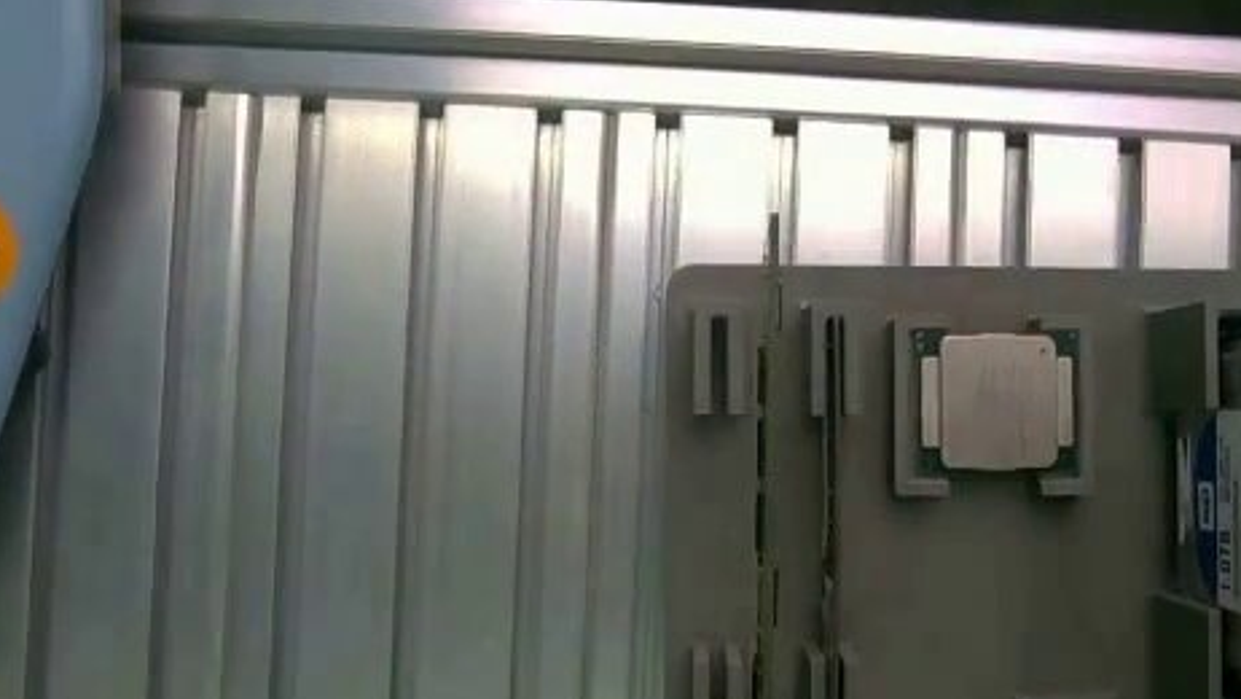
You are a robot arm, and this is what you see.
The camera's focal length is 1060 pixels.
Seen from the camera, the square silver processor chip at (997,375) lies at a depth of 338 mm.
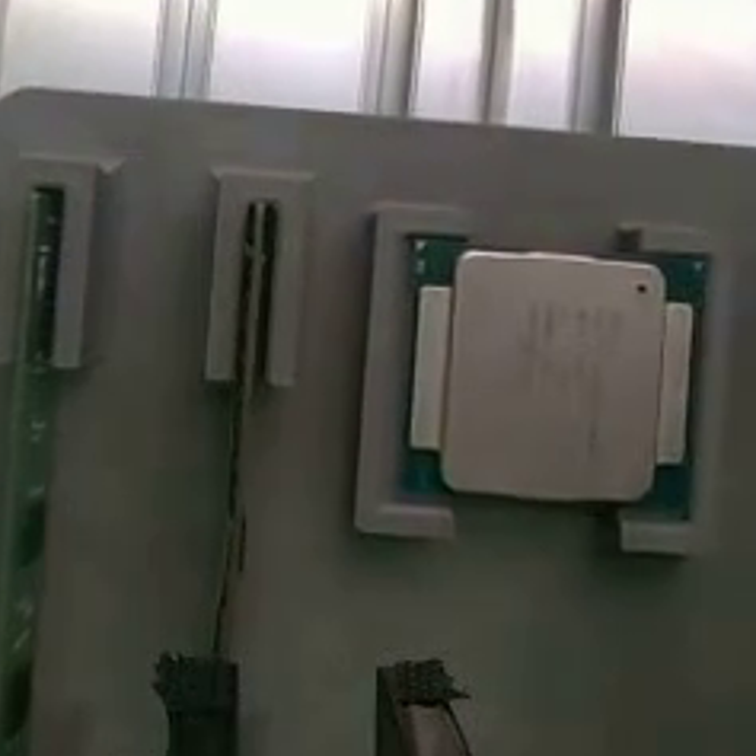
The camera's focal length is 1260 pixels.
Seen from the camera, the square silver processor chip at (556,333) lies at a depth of 221 mm.
